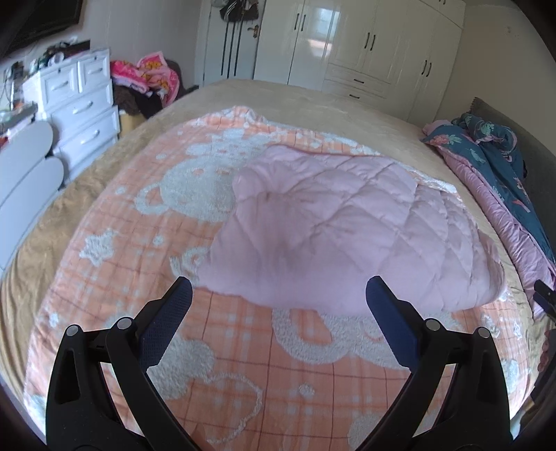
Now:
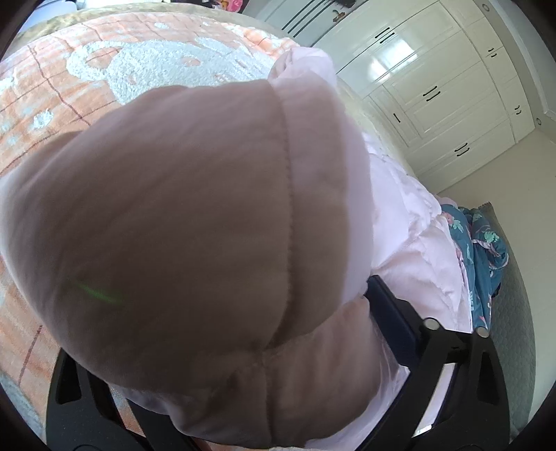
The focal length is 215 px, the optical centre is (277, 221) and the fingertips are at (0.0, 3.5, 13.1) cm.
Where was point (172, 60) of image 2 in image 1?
[190, 178]
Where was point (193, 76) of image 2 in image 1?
[207, 181]
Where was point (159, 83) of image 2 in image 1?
[196, 196]
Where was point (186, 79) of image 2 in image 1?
[205, 186]
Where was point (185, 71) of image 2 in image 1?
[201, 181]
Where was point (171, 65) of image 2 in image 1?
[192, 182]
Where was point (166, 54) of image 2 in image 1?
[183, 176]
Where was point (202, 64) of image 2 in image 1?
[205, 170]
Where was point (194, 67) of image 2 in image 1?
[202, 174]
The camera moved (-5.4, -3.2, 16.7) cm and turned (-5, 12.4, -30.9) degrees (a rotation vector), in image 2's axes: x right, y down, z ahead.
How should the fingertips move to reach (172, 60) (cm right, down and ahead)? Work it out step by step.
In image 1: (190, 178)
Lens distortion: too large to triangulate
Estimated depth ≈ 15.8 cm
Right of the camera ≈ -11.1 cm
Down from the camera ≈ -16.9 cm
From the fingertips = (right, down, depth) − fingertips = (-11.1, -16.9, 15.8) − (0.0, 3.5, 13.1) = (-11.1, -20.4, 2.7) cm
Between the fingers? no
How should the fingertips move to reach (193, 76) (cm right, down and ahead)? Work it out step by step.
In image 1: (207, 181)
Lens distortion: too large to triangulate
Estimated depth ≈ 17.1 cm
Right of the camera ≈ -8.6 cm
Down from the camera ≈ -14.9 cm
From the fingertips = (right, down, depth) − fingertips = (-8.6, -14.9, 17.1) − (0.0, 3.5, 13.1) = (-8.6, -18.4, 4.0) cm
Between the fingers? no
